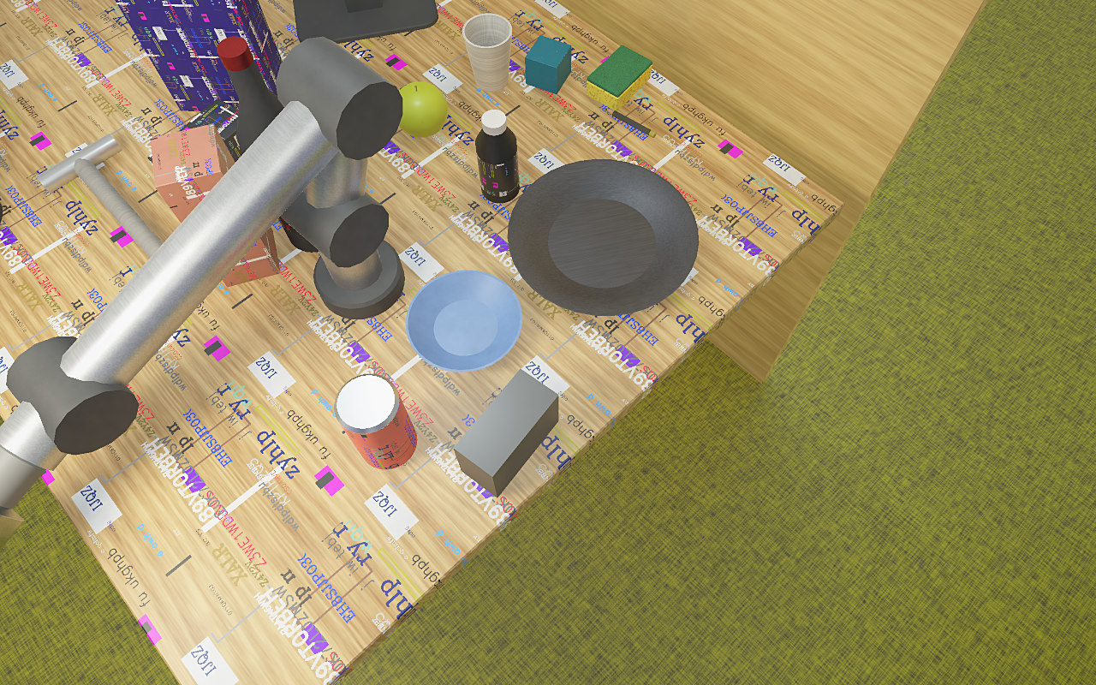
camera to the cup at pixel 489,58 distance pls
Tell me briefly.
Maybe 106.4 centimeters.
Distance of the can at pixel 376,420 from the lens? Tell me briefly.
It's 75.9 centimeters away.
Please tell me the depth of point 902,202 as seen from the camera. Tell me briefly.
Its depth is about 185.3 centimeters.
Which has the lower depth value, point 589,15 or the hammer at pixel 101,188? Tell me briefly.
The hammer at pixel 101,188, by the look of it.
